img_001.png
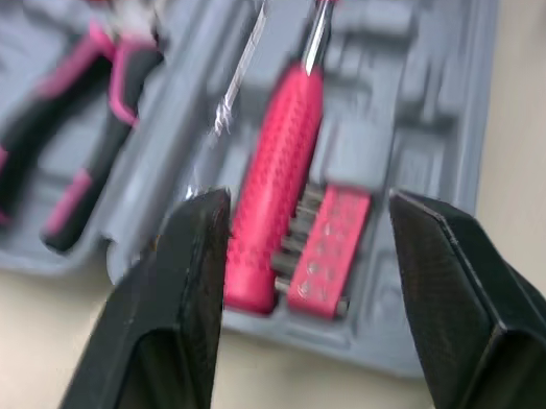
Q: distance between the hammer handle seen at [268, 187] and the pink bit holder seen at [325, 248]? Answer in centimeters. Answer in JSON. {"estimate_cm": 3.4}
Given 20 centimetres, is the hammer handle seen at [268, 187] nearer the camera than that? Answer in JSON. {"estimate": true}
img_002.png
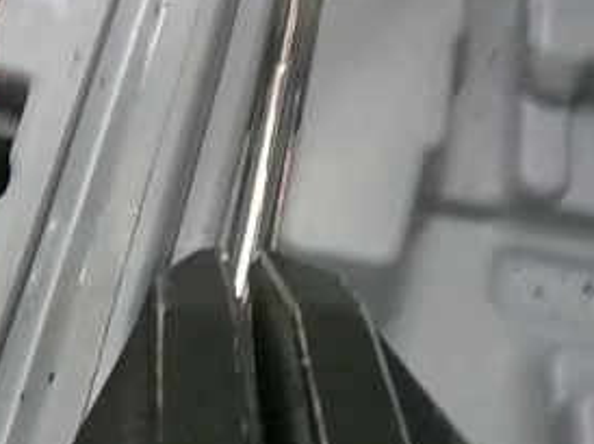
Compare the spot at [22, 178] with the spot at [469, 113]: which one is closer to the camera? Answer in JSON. {"estimate": "spot at [22, 178]"}
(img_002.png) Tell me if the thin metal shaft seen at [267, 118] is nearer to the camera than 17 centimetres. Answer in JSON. {"estimate": true}
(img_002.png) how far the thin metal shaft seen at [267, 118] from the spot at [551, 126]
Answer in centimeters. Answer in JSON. {"estimate_cm": 4.3}
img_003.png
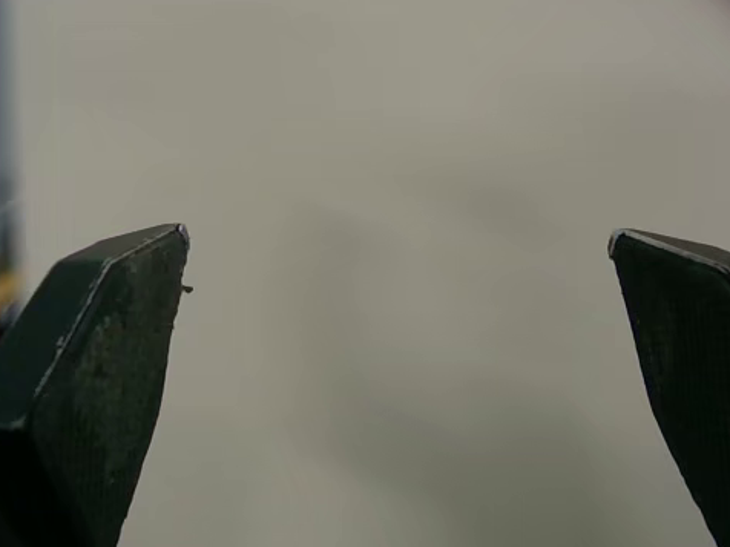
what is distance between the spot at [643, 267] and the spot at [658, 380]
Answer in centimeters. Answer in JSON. {"estimate_cm": 1.7}
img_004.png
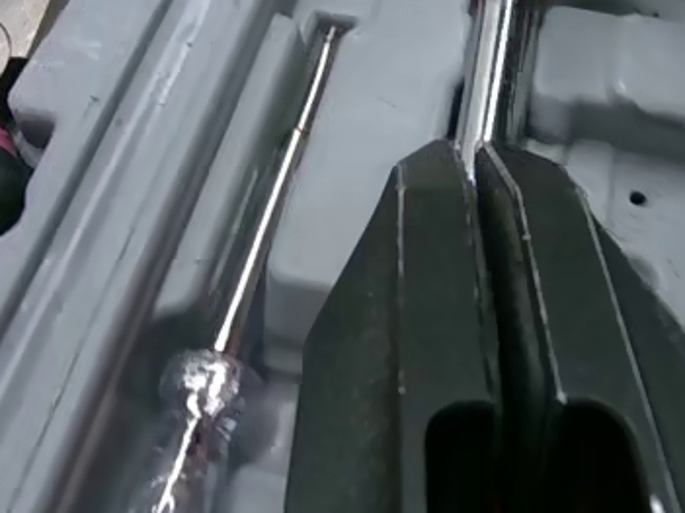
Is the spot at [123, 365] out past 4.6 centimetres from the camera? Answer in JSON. {"estimate": true}
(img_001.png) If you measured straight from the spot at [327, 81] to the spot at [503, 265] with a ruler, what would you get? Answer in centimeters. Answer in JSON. {"estimate_cm": 13.9}
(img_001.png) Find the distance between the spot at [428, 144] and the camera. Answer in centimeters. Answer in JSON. {"estimate_cm": 16.3}
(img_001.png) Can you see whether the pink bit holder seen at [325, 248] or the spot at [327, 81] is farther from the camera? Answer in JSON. {"estimate": "spot at [327, 81]"}
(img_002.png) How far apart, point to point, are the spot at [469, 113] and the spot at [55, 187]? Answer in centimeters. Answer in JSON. {"estimate_cm": 6.3}
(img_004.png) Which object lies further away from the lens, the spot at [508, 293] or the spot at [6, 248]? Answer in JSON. {"estimate": "spot at [6, 248]"}
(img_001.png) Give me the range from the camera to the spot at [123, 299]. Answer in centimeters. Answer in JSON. {"estimate_cm": 6.2}
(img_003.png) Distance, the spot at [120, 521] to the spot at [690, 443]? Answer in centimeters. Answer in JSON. {"estimate_cm": 7.1}
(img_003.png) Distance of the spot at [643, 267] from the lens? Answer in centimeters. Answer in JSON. {"estimate_cm": 8.9}
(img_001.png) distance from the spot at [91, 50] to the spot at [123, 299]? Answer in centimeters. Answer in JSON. {"estimate_cm": 17.3}
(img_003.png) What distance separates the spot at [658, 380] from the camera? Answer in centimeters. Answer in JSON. {"estimate_cm": 8.4}
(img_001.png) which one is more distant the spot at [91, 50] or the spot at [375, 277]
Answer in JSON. {"estimate": "spot at [91, 50]"}
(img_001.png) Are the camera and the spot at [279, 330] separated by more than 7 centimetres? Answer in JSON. {"estimate": true}
